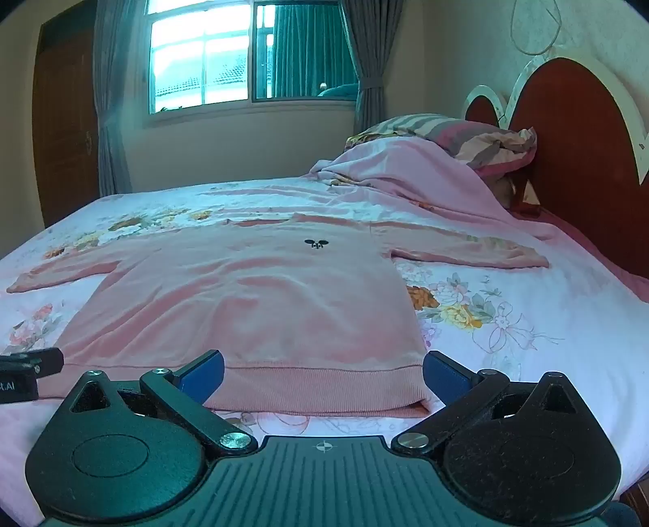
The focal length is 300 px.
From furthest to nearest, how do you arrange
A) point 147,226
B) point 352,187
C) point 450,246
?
point 352,187 → point 147,226 → point 450,246

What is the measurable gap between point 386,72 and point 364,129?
464mm

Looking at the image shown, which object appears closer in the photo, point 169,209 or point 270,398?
point 270,398

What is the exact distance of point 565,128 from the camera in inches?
24.83

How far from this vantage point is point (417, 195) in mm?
789

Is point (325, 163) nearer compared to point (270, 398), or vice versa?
point (270, 398)

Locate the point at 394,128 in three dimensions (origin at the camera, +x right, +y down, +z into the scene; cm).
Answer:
(24.8, -56.3, 99.8)

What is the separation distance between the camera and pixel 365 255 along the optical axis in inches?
20.01

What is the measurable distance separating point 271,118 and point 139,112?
3.073ft

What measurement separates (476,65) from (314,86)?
42.92 inches

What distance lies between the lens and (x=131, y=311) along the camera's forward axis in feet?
1.087

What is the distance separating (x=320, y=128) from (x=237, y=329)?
1.766 m

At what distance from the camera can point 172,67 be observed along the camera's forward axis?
58.77 inches

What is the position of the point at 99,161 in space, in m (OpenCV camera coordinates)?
(-1.537, -0.802, 1.490)

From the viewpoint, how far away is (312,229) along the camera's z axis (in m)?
0.625

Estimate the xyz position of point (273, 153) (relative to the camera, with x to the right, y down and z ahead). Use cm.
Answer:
(-33.8, -81.2, 178.4)

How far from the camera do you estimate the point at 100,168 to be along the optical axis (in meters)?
1.505

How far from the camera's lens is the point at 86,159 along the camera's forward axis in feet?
5.034

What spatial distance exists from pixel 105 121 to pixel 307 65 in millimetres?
1419

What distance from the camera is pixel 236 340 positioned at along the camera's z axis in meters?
0.293

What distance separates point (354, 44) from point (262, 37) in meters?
0.644

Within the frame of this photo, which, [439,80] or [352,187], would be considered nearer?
[352,187]

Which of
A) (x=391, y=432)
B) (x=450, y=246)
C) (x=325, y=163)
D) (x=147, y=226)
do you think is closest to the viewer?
(x=391, y=432)
